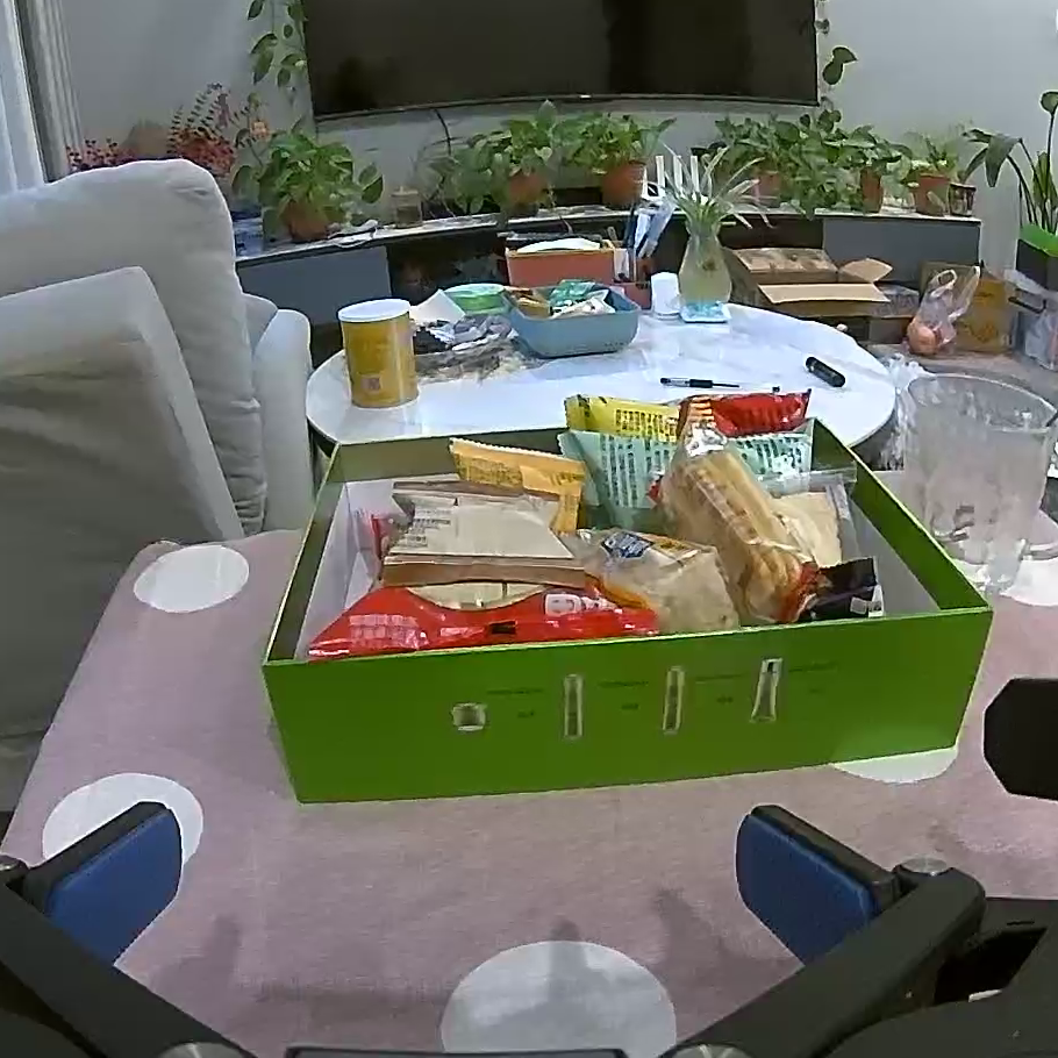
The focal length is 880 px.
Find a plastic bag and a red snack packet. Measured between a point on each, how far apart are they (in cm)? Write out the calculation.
Plastic bag: at (948, 299), depth ~ 225.5 cm
Red snack packet: at (392, 620), depth ~ 31.3 cm
Offset in the image plane ~ 180.5 cm
Depth offset = 225.5 - 31.3 = 194.2 cm
Distance = sqrt(offset in the image plane**2 + depth offset**2) = sqrt(180.5**2 + 194.2**2) = 265.1 cm
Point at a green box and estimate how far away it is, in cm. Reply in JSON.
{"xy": [501, 720], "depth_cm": 31.3}
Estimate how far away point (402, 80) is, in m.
2.172
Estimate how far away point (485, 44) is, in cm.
213.5
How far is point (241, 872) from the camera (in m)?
0.310
